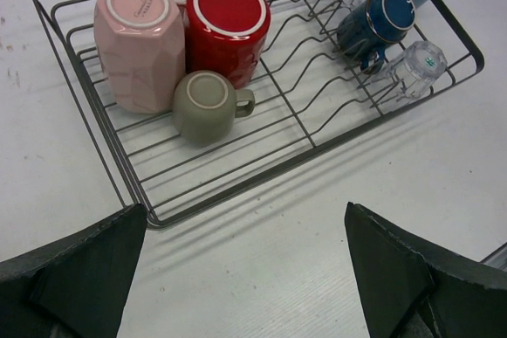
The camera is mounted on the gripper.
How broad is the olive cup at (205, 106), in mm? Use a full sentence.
The real width of the olive cup at (205, 106) is roughly 62 millimetres.
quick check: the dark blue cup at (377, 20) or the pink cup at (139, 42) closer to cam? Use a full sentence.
Of the dark blue cup at (377, 20) and the pink cup at (139, 42), the lower depth value goes to the pink cup.
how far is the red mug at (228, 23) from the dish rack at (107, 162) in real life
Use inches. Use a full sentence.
The straight-line distance between the dish rack at (107, 162) and the red mug at (228, 23) is 7 inches.
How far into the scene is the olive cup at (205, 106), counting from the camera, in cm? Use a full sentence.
The depth of the olive cup at (205, 106) is 32 centimetres.
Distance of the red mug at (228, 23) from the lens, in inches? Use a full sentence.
The z-distance from the camera to the red mug at (228, 23) is 12 inches.
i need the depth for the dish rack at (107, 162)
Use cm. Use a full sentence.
In camera coordinates, the dish rack at (107, 162) has a depth of 36 centimetres.
